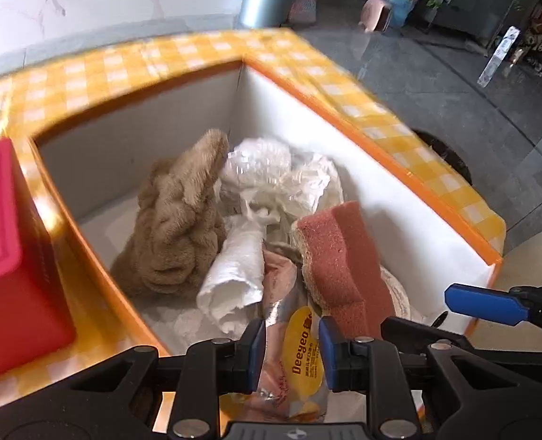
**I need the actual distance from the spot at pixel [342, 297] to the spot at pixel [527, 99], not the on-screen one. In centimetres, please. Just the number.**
292.0

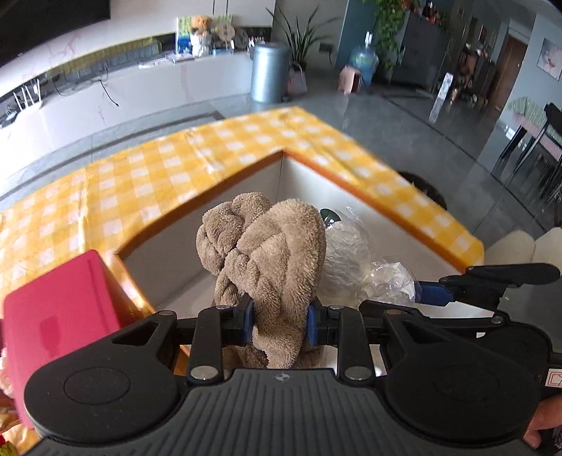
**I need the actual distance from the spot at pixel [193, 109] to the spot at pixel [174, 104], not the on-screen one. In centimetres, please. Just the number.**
12.9

